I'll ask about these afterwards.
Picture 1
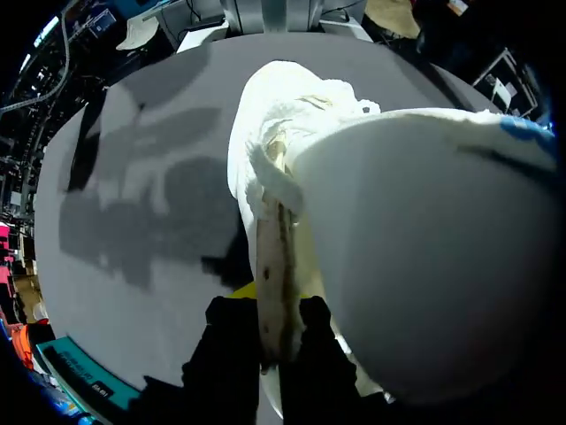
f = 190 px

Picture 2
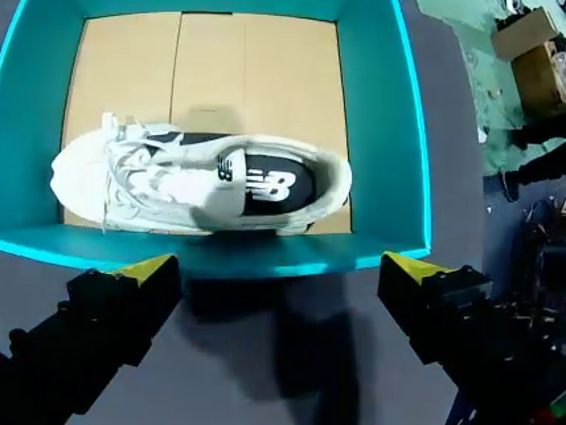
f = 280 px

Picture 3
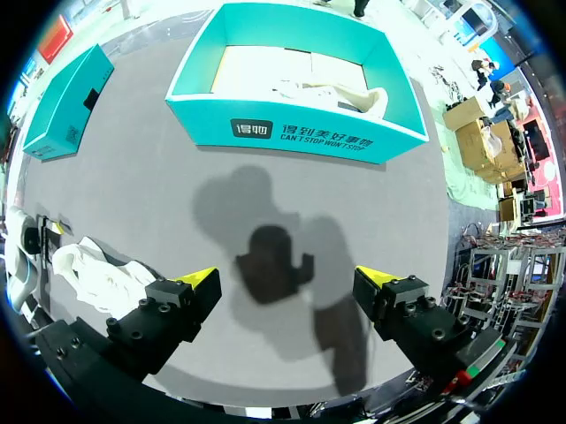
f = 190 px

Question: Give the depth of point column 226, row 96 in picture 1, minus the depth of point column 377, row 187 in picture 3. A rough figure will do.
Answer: -16 cm

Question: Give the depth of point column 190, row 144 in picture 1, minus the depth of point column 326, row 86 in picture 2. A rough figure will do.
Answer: -14 cm

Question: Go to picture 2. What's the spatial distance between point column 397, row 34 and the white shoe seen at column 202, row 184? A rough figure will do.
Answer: Around 21 cm

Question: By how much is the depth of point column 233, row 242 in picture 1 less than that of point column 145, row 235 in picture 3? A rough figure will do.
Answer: 10 cm

